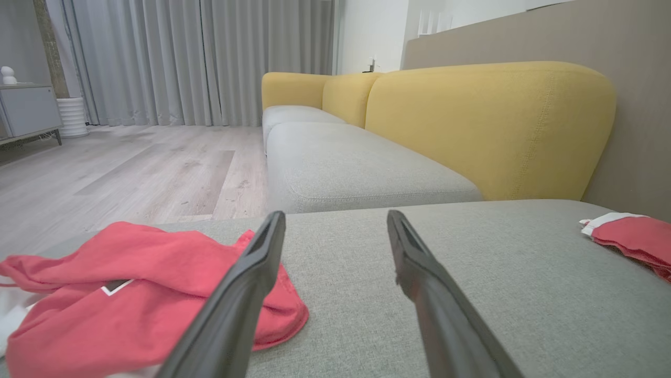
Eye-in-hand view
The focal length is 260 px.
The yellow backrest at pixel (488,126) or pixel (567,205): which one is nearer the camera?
pixel (567,205)
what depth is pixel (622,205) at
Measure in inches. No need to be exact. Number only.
26
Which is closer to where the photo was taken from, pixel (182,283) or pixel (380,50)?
pixel (182,283)
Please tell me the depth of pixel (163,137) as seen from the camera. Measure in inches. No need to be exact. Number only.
99
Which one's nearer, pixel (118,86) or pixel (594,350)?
pixel (594,350)
